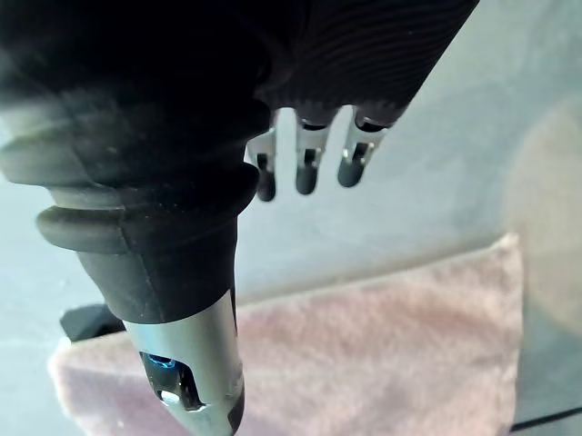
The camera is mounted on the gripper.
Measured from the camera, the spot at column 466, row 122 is 0.269 metres away.
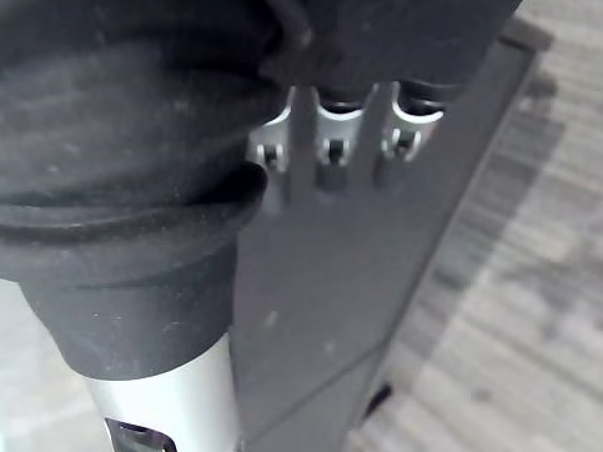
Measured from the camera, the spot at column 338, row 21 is 0.067 metres away.
